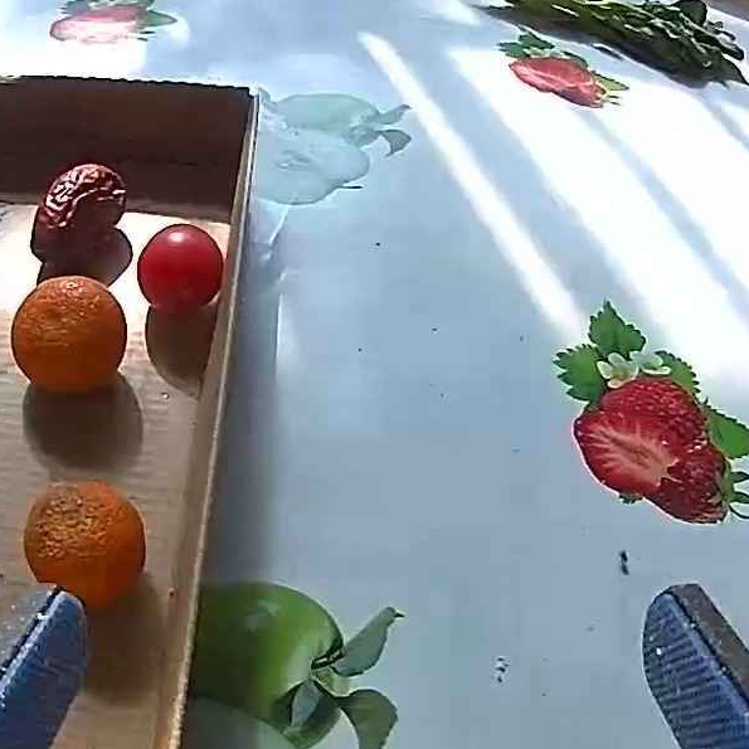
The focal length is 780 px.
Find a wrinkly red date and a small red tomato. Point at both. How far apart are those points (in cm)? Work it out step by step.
Wrinkly red date: at (77, 203), depth ≈ 25.5 cm
Small red tomato: at (180, 266), depth ≈ 24.2 cm
Difference in the image plane ≈ 4.9 cm
Depth difference = 25.5 - 24.2 = 1.3 cm
Distance = √(difference in the image plane² + depth difference²) = √(4.9² + 1.3²) = 5.1 cm
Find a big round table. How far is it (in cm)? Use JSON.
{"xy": [432, 310], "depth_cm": 28.1}
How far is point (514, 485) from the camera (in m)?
0.236
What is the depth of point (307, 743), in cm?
17.7
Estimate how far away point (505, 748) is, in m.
0.182
